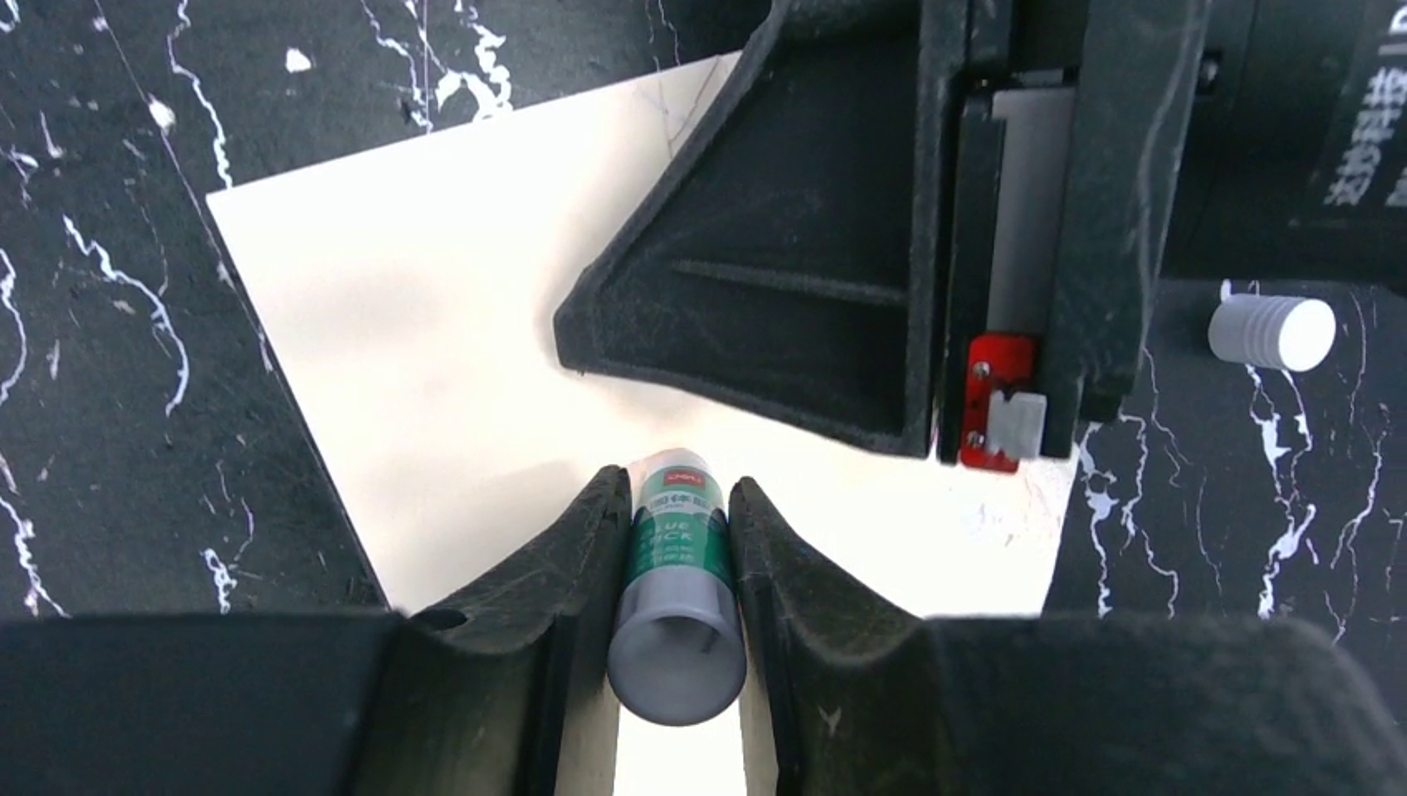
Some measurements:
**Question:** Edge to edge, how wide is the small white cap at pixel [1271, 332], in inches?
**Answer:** 0.8 inches

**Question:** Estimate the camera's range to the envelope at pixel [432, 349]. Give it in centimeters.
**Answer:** 15.5 centimeters

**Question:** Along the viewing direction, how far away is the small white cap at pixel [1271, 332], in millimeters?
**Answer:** 193 millimeters

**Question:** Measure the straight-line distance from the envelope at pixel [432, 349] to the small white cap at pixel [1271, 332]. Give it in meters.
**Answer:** 0.218 meters

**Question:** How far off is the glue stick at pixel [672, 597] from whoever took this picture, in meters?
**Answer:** 0.103 meters

